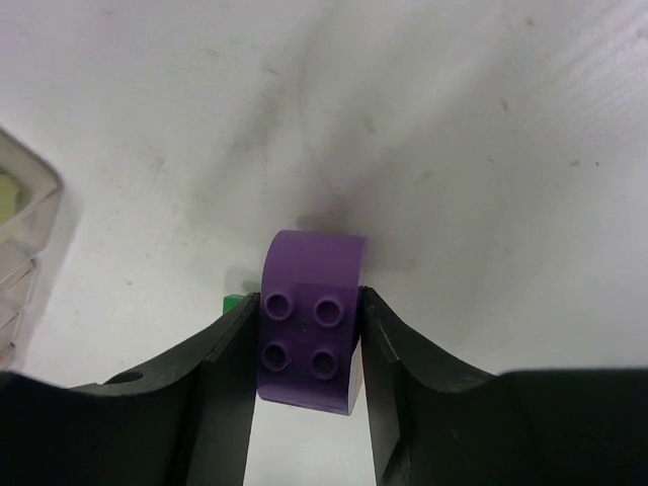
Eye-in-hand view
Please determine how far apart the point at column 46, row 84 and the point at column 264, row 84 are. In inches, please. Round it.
They're about 4 in apart.
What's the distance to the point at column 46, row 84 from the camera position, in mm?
It's 148 mm away.
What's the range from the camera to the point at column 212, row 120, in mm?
About 137 mm.
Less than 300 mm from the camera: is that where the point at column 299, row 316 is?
Yes.
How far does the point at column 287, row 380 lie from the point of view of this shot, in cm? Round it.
Depth: 13 cm.
